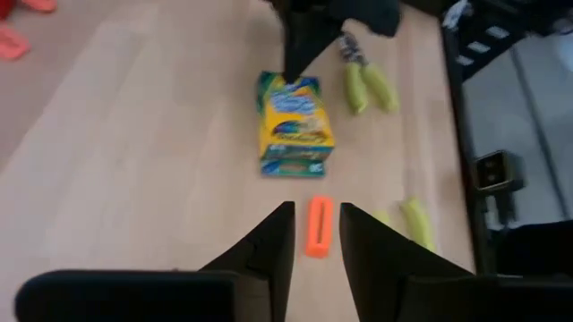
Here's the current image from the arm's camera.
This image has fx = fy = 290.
how much do we shift the wrist sideways to center the fingers on the box at (295, 132)
0.004 m left
gripper-frame offset to the orange eraser at (319, 241)?
[1] 0.018 m right, 0.109 m up, 0.140 m forward
[2] 0.018 m right, 0.109 m down, 0.140 m forward
2
The box at (295, 132) — how far ahead of the fingertips along the approach axis?
[1] 0.085 m
[2] 0.180 m
2
